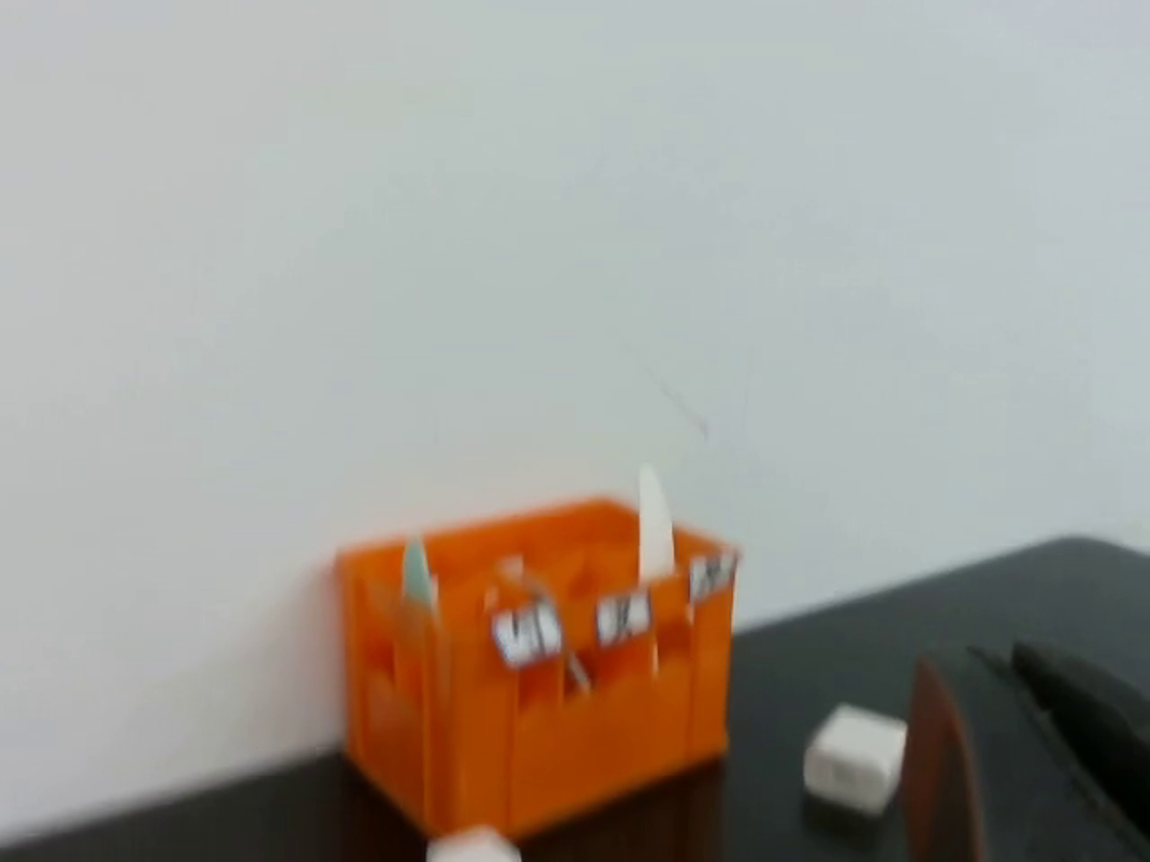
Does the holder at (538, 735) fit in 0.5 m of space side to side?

Yes.

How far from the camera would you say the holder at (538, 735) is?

55.7 cm.

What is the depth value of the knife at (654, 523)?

62.4 cm.

